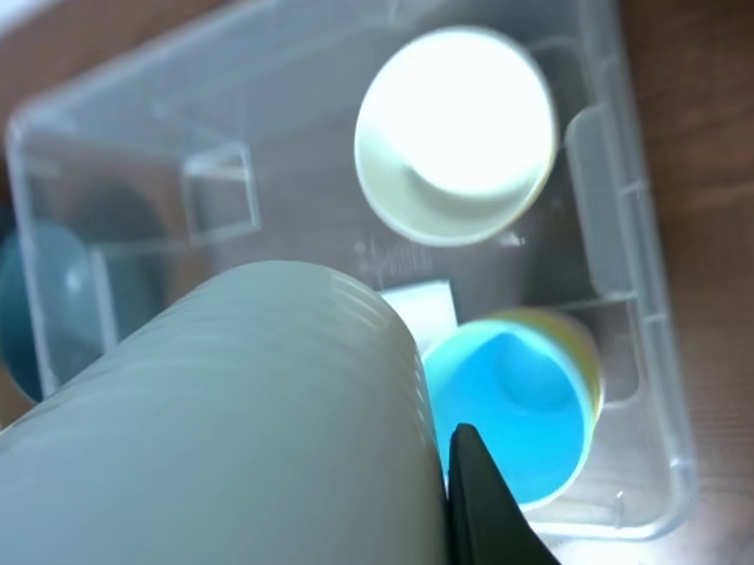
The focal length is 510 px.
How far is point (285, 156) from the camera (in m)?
0.408
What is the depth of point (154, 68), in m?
0.286
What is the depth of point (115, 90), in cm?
30.3
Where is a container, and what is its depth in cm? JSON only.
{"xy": [179, 156], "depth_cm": 43.9}
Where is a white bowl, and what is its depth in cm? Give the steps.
Location: (456, 143)
Endpoints: (355, 136), (556, 136)
Apparent size = 556 - 355 = 201 px
Physical size ≈ 11.6 cm
Depth = focal length · physical size / apparent size = 510 · 11.6 / 201 = 29.4 cm
